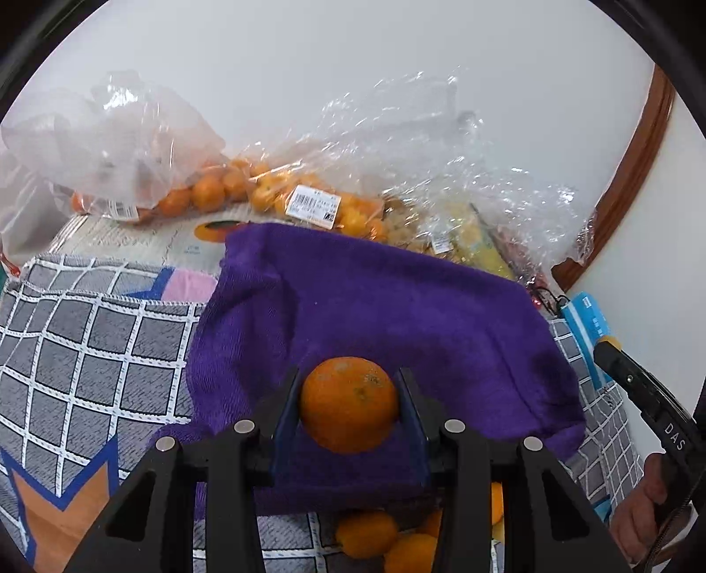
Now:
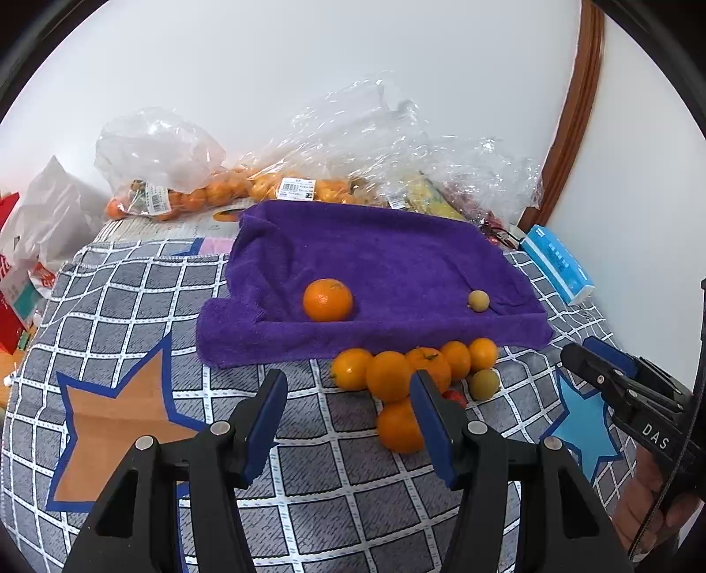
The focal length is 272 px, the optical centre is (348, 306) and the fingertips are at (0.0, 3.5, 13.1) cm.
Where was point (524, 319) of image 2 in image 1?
[565, 435]
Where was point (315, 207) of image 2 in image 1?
[335, 244]
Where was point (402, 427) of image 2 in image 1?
out of view
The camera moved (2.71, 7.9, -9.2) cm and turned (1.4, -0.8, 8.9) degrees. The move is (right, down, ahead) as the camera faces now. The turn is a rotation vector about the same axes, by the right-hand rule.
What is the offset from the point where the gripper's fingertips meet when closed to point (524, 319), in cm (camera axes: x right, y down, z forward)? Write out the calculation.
Same point in image 1: (565, 435)
Lens distortion: too large to triangulate
Depth ≈ 25.4 cm
Right of the camera ≈ 19.5 cm
Down from the camera ≈ 1.4 cm
From the fingertips = (right, down, depth) - fingertips = (19.5, 1.4, 25.4) - (0.0, 3.5, 13.1) = (19.5, -2.1, 12.3) cm
Would closing now pinch that exact spot? no
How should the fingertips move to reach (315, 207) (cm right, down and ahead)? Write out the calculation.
Same point in image 1: (335, 244)
Lens distortion: too large to triangulate
Depth ≈ 33.2 cm
Right of the camera ≈ -4.2 cm
Down from the camera ≈ -12.8 cm
From the fingertips = (right, down, depth) - fingertips = (-4.2, -12.8, 33.2) - (0.0, 3.5, 13.1) = (-4.2, -16.3, 20.1) cm
Would closing now pinch that exact spot? no
